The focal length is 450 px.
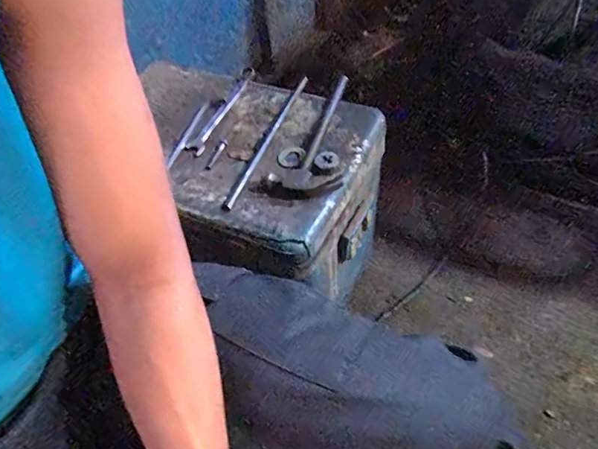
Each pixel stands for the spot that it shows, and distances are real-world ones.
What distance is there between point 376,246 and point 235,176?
0.484 meters

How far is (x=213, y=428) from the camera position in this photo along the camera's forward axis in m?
0.334

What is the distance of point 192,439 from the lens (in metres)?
0.319

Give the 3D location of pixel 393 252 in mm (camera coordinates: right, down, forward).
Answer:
(219, 63, 1037)

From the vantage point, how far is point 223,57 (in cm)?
85.3

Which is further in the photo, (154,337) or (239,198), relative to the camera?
(239,198)

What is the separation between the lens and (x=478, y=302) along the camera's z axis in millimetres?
927

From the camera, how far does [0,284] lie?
0.259 m

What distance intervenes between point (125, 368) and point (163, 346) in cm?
3.7

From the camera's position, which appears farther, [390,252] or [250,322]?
[390,252]

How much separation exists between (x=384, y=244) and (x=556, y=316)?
0.374m

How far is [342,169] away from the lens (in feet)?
2.148

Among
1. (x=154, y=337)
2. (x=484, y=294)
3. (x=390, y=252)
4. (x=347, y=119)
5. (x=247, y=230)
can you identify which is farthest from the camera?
(x=390, y=252)

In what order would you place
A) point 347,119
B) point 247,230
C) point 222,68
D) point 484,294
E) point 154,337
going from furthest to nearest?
point 484,294 → point 222,68 → point 347,119 → point 247,230 → point 154,337

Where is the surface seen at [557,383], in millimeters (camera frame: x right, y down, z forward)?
(474, 290, 825)

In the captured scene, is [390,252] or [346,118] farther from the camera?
[390,252]

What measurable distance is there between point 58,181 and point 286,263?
0.362 m

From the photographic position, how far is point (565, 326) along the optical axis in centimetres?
87.1

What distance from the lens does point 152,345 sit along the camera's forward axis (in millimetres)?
316

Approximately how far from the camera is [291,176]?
2.112ft

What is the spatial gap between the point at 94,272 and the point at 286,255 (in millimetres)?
306

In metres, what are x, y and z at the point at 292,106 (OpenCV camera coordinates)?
(-0.011, -0.199, 0.762)

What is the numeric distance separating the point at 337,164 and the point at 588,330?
61.1 centimetres
